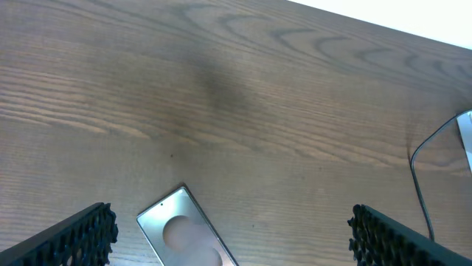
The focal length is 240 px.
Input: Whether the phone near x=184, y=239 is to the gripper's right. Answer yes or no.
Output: no
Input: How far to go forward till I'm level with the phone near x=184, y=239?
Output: 16.0 centimetres or so.
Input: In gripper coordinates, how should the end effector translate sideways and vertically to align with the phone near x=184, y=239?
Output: Go 7.3 centimetres to the left and 20.4 centimetres down.
